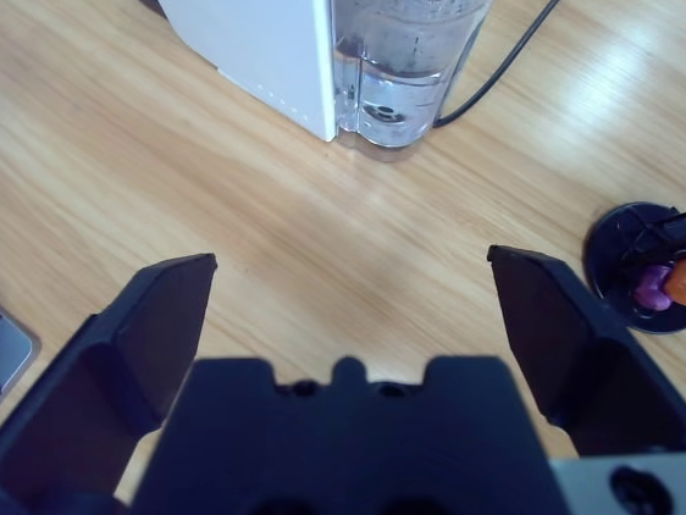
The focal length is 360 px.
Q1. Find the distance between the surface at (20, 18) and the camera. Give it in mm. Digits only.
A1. 361

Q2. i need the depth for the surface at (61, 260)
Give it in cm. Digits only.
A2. 30.2

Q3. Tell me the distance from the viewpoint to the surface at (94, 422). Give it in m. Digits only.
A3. 0.073

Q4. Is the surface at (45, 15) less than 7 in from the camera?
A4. nope

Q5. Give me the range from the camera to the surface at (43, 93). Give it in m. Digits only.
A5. 0.340

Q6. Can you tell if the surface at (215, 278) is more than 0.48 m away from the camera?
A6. nope

